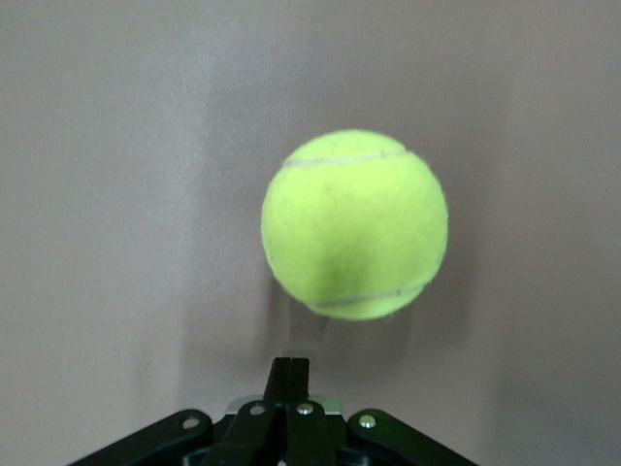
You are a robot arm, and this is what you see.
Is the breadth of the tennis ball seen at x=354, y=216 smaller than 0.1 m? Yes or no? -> yes
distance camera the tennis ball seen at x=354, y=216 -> 10.6 cm
